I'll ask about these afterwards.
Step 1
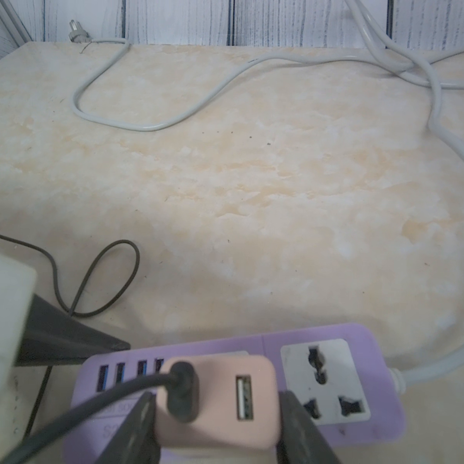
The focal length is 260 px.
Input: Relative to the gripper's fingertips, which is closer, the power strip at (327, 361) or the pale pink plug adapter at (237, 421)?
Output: The pale pink plug adapter.
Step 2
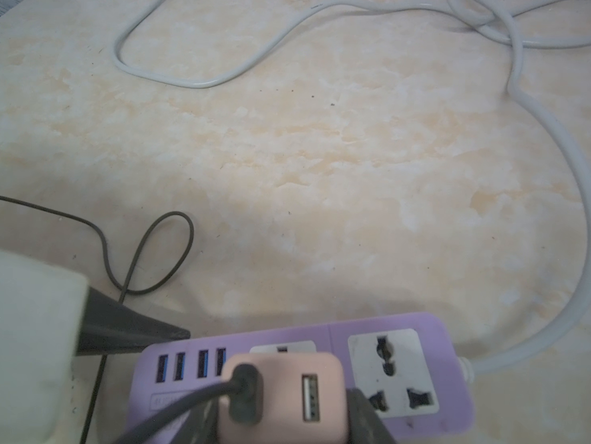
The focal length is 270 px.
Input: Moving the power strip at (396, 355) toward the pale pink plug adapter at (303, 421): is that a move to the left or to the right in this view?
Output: Left.
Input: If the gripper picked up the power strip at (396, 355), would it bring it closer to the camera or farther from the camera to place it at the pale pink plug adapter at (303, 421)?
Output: Closer.
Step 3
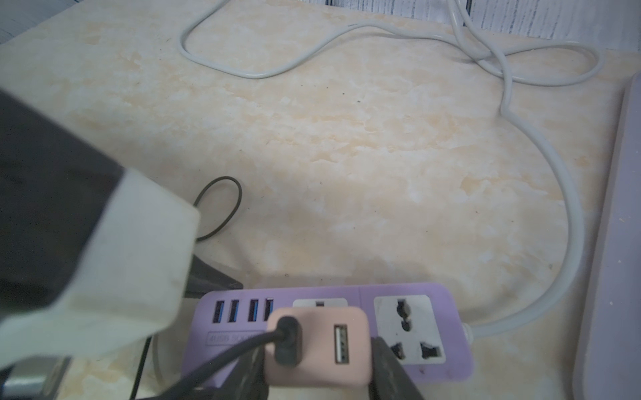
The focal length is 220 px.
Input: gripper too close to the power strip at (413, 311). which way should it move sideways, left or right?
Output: Left.
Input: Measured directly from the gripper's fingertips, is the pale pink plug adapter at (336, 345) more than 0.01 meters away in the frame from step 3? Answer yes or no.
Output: Yes.
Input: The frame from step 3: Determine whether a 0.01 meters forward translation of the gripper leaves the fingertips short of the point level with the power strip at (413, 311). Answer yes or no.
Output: Yes.
